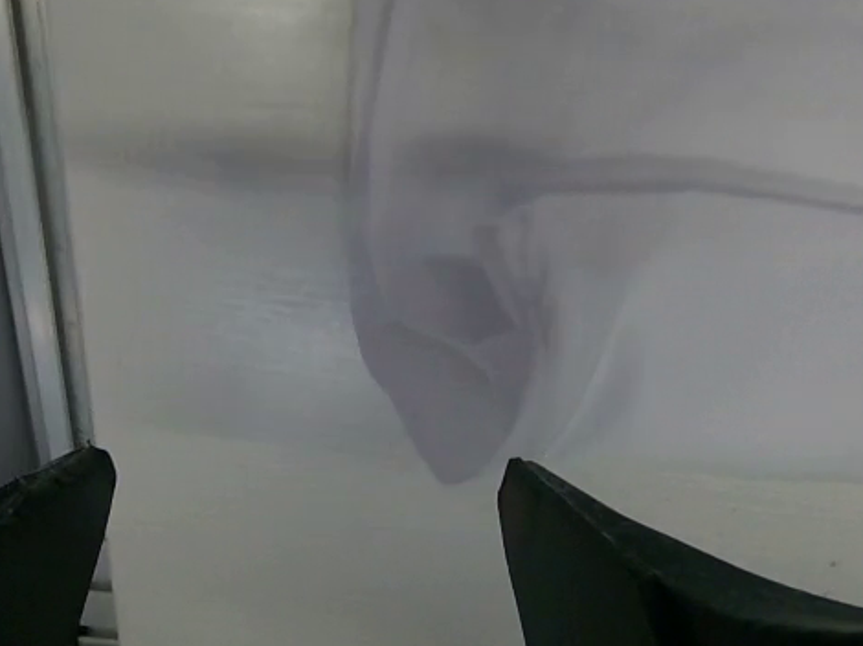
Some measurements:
(1) From the camera's view, is it false that the metal rail at (22,221) is to the right of the gripper?
Solution: Yes
(2) A crop window starts centred on the image; to bring it closer to the metal rail at (22,221), should it slide left or right?
Solution: Left
